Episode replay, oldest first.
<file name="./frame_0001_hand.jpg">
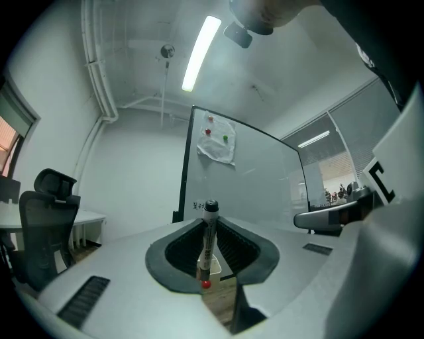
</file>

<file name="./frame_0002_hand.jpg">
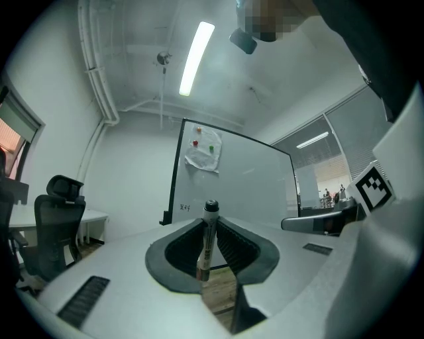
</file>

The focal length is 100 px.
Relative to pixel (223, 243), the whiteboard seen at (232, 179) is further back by 51 centimetres.
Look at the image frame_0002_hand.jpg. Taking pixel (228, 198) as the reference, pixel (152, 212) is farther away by 120 centimetres.
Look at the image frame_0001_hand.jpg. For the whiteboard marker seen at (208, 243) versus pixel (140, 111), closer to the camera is the whiteboard marker seen at (208, 243).
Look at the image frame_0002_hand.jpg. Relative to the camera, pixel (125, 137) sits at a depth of 189 centimetres.
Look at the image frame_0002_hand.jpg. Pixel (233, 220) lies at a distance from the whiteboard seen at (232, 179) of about 52 centimetres.
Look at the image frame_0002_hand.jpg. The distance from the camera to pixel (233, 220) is 9 centimetres.
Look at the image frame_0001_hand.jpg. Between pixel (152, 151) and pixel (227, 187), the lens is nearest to pixel (227, 187).
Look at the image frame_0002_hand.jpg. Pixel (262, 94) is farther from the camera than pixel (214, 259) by 160 centimetres.
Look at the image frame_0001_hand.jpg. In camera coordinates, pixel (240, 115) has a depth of 272 centimetres.
